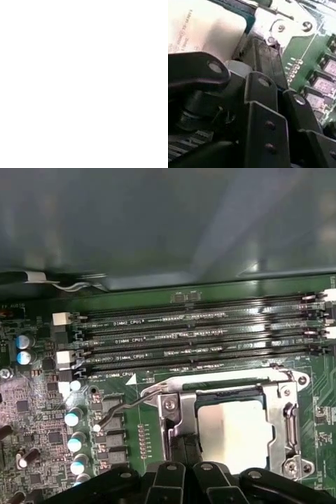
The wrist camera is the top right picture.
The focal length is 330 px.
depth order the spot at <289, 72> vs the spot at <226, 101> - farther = The spot at <289, 72>
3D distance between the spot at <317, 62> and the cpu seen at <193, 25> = 66 mm
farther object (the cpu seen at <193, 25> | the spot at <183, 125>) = The cpu seen at <193, 25>
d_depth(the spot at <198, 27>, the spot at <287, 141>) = 59 mm
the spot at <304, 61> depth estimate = 168 mm
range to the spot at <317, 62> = 168 mm
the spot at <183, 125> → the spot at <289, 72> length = 80 mm
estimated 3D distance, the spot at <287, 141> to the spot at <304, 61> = 84 mm
